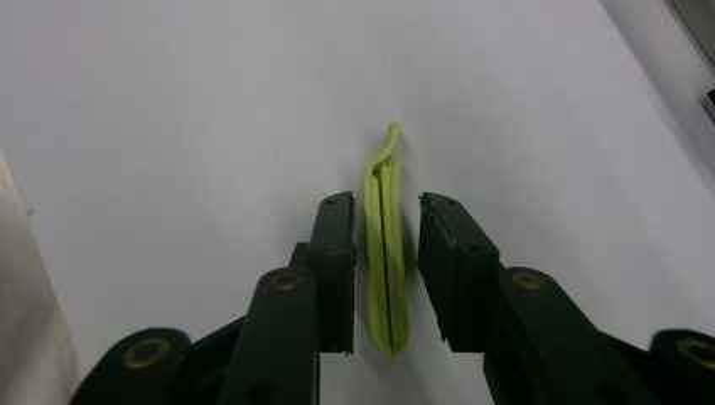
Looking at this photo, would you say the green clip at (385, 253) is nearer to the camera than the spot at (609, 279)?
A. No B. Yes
B.
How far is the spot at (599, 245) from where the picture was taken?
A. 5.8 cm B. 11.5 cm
B.
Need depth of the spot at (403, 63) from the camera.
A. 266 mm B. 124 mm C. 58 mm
B.
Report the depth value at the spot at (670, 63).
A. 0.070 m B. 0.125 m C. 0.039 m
B.
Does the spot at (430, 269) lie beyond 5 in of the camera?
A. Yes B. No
B.
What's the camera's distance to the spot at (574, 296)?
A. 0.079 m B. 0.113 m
B.
